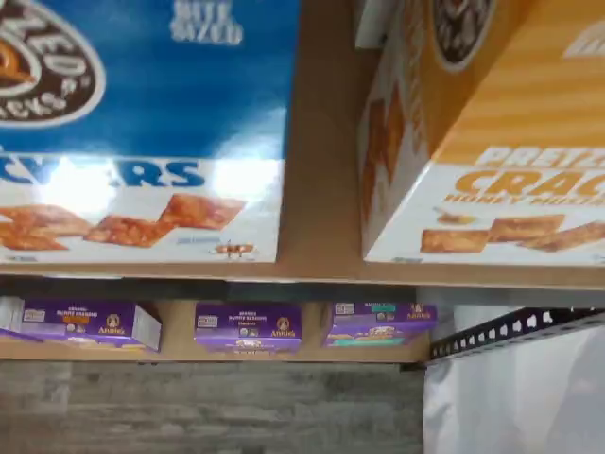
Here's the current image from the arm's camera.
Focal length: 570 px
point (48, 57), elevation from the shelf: 7.1 in
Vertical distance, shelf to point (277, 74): 7.0 in
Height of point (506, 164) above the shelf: 5.2 in
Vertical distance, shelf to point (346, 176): 0.0 in
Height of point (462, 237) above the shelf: 2.2 in
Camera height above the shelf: 11.3 in
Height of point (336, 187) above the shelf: 0.0 in
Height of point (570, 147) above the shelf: 5.7 in
